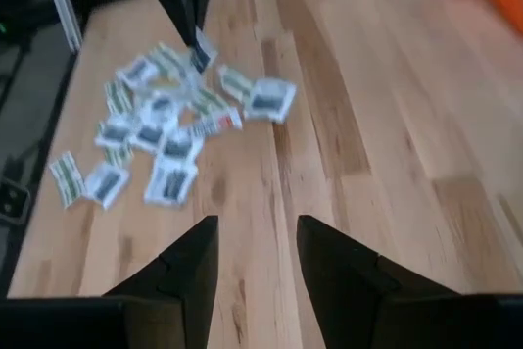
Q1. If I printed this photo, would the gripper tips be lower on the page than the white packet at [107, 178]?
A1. yep

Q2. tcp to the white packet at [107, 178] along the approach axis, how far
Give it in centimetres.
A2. 26.3 cm

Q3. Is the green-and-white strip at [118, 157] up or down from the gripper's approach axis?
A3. down

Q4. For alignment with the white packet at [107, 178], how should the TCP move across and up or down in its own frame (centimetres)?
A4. left: 16.4 cm, down: 8.9 cm

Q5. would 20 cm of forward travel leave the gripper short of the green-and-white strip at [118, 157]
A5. yep

